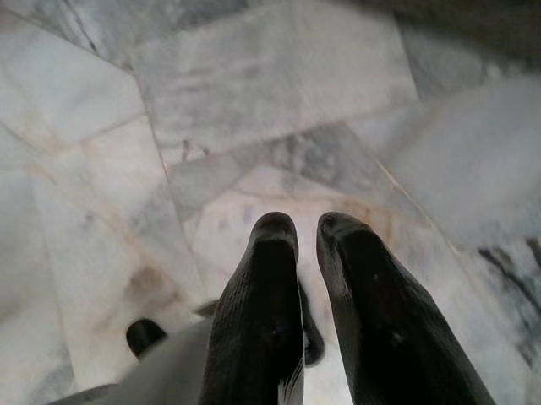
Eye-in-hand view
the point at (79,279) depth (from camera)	28.8 inches
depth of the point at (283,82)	27.9 inches
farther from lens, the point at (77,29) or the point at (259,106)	the point at (77,29)
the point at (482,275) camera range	24.7 inches
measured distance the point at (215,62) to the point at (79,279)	21.8 inches
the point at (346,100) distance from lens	27.1 inches
